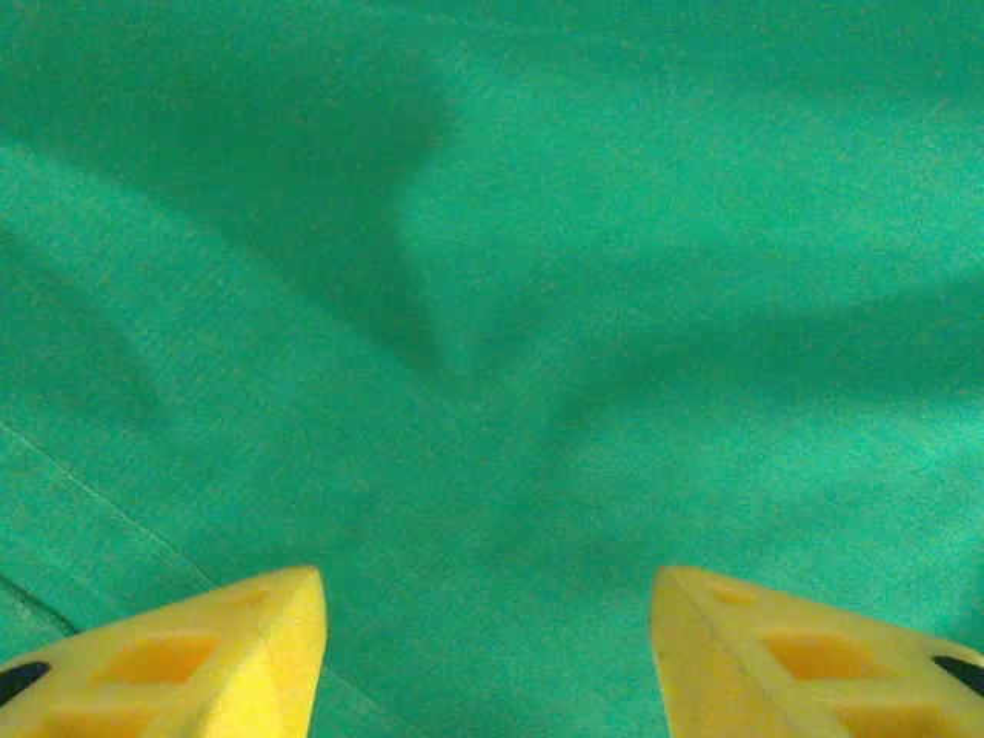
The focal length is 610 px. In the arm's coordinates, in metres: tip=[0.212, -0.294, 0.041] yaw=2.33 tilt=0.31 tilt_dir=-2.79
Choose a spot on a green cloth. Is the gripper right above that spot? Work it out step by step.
Green cloth: at (486, 311)
Going straight down, the gripper lands at: (475, 546)
Error right in the image ≈ 0.002 m
Error up in the image ≈ 0.043 m
Image right, in the arm's axes = (cos(yaw), sin(yaw)) = (cos(2.33), sin(2.33)) = (-0.688, 0.725)
Image up, in the arm's axes = (-sin(yaw), cos(yaw)) = (-0.725, -0.688)
Move = error right × image right + error up × image up = 0.002 × (-0.688, 0.725) + 0.043 × (-0.725, -0.688) = (-0.033, -0.028) m
New position = tip + move = (0.212, -0.294) + (-0.033, -0.028) = (0.179, -0.322) m
Distance to move = √((-0.033)² + (-0.028)²) = 0.043 m
Lined up (within 0.02 m)? 0.043 ≥ 0.02, so no
